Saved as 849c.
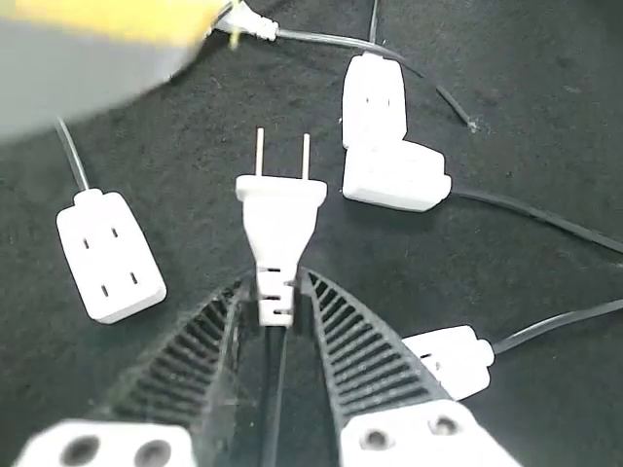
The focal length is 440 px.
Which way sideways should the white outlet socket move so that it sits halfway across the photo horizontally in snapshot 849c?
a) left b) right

b

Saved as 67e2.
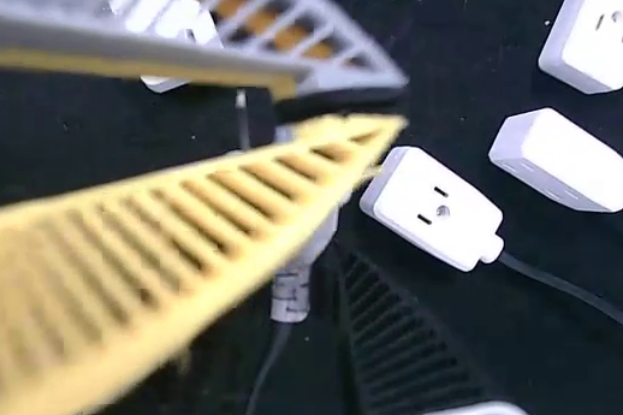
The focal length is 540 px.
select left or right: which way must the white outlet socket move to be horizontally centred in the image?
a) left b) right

a

